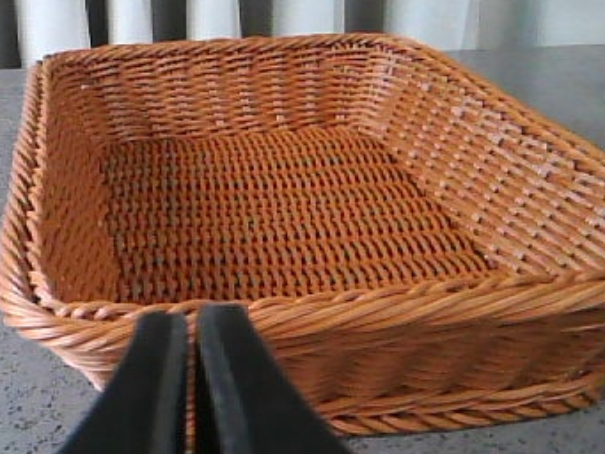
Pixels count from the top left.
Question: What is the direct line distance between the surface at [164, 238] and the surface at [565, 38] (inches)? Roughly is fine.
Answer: 21 in

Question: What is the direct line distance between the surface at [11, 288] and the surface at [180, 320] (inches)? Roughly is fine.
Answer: 6 in

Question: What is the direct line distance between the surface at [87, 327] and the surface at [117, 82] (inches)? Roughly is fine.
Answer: 13 in

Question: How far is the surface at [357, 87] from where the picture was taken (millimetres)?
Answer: 565 mm

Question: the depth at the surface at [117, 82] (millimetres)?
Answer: 528 mm

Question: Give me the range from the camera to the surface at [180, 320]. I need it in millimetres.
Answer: 111 mm

